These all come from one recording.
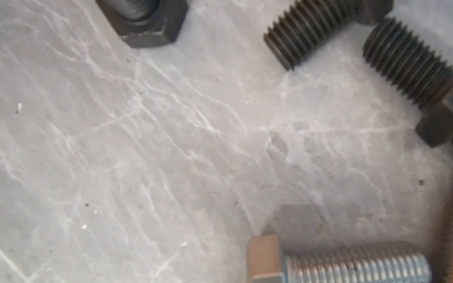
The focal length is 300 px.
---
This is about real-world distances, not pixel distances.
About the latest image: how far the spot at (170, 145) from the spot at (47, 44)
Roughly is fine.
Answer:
5 cm.
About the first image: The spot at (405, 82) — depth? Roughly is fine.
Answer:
8 cm.
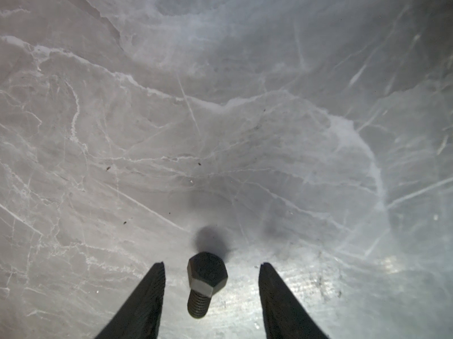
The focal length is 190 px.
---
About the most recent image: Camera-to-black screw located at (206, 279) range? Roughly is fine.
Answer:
10 cm.
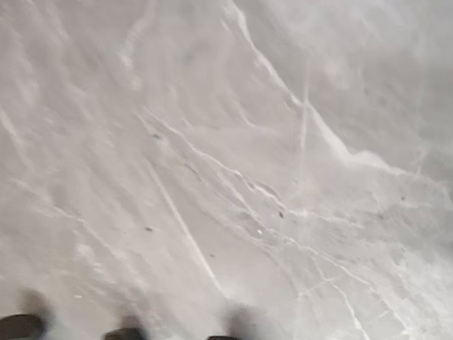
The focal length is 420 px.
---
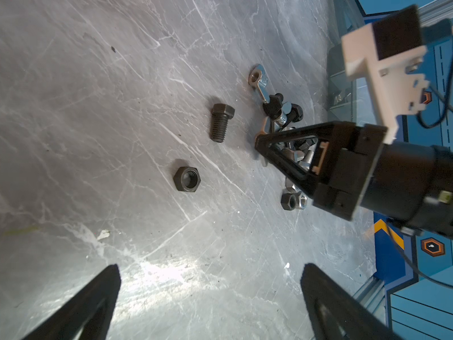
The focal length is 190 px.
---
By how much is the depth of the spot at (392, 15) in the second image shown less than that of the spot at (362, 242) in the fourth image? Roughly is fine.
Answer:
42 cm.
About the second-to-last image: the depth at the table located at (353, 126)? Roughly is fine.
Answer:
15 cm.
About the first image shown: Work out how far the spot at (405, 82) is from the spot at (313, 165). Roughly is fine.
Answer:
3 cm.
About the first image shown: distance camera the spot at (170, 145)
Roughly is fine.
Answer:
10 cm.
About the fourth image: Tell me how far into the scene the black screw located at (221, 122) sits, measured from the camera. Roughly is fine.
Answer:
19 cm.
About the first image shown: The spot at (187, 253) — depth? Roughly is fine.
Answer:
10 cm.
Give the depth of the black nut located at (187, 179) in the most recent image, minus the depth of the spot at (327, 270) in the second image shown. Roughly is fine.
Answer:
6 cm.
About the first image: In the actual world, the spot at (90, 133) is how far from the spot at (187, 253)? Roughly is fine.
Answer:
5 cm.
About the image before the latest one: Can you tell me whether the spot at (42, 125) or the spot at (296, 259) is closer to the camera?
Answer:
The spot at (296, 259).
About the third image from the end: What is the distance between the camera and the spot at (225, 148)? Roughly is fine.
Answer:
12 cm.
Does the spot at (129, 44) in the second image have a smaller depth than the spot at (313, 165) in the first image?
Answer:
No.
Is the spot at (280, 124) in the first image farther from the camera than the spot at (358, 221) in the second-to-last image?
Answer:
No.
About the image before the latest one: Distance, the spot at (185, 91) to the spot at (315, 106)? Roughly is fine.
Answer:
6 cm.
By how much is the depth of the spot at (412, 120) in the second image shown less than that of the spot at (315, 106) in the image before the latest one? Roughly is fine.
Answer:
6 cm.
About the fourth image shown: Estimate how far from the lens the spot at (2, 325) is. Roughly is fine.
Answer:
10 cm.
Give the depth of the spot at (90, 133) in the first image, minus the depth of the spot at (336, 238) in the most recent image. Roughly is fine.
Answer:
-30 cm.
